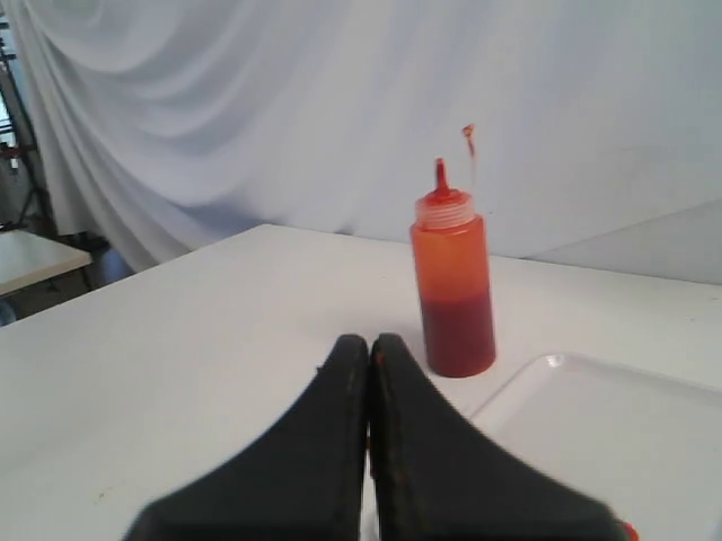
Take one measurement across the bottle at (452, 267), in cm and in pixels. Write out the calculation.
Real size ≈ 6.7 cm
Edge pixels: (415, 272), (489, 263)
Apparent size = sqrt((489 - 415)^2 + (272 - 263)^2) = 75 px
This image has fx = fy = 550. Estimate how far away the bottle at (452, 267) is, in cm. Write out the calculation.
Depth = focal length * real size / apparent size = 550 * 6.7 / 75 = 49.1 cm
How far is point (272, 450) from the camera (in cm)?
7.2
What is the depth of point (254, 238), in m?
1.097
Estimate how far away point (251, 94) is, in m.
0.972
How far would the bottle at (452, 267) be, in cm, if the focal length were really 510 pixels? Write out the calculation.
Depth = focal length * real size / apparent size = 510 * 6.7 / 75 = 45.6 cm
